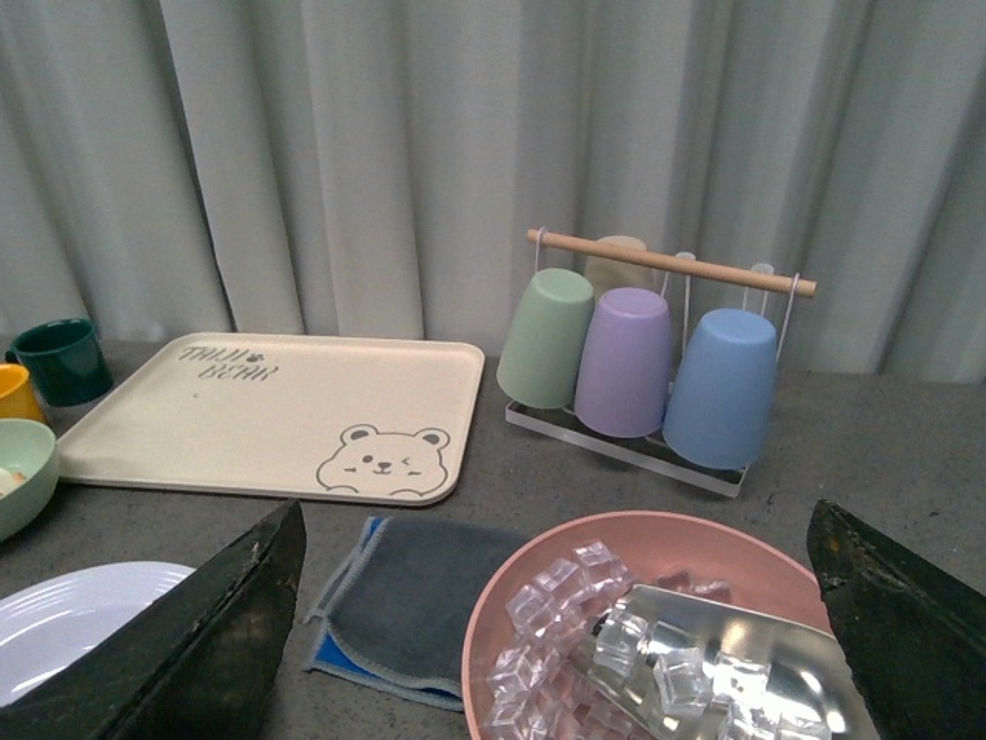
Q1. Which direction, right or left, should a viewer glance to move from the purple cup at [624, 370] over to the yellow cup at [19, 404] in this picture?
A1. left

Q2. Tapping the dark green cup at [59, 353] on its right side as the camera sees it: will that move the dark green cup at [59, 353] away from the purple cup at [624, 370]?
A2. yes

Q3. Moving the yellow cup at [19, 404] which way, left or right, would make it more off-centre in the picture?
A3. left

